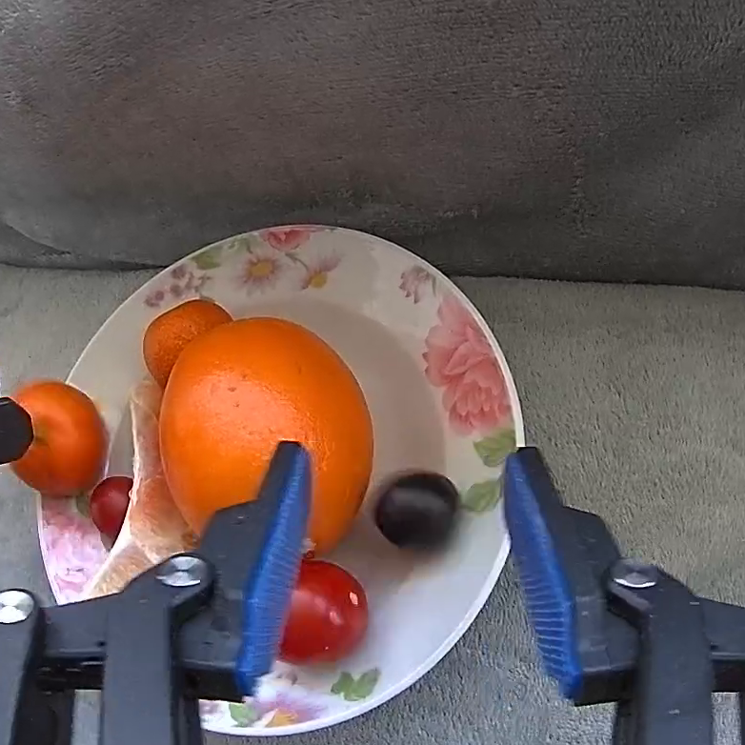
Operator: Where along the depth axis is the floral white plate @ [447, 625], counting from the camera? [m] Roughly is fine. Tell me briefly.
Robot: I'd say 0.14m.
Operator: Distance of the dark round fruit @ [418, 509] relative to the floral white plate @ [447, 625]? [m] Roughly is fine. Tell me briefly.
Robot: About 0.03m.
